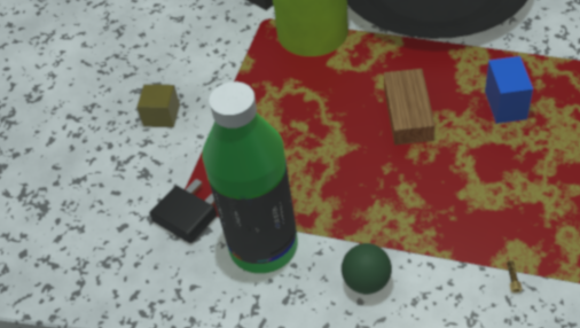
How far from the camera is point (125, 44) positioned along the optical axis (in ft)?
2.80

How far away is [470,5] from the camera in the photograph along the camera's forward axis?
0.84 metres

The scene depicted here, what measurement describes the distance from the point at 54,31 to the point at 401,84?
14.84 inches

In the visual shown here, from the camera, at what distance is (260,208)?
23.44 inches

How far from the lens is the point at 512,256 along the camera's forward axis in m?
0.65

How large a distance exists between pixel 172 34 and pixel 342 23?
18.1cm

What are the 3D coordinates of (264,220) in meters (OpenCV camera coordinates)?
(-0.019, 0.042, 0.608)

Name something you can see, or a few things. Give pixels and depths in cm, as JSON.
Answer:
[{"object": "block", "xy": [408, 107], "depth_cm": 73.4}, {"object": "ball", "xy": [366, 268], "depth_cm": 61.4}]

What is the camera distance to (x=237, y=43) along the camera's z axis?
2.754ft

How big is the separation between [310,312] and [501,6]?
38.7cm

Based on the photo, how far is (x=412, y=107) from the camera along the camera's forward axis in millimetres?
733

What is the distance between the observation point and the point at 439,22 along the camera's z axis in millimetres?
825

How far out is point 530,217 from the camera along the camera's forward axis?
672mm

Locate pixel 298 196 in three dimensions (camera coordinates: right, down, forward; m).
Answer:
(0.008, 0.028, 0.709)
